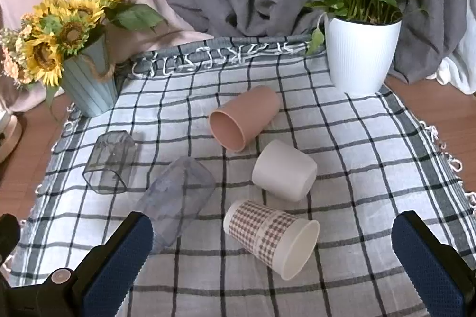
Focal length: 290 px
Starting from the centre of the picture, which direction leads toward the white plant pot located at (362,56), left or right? Right
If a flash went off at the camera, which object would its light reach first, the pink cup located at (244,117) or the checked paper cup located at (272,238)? The checked paper cup
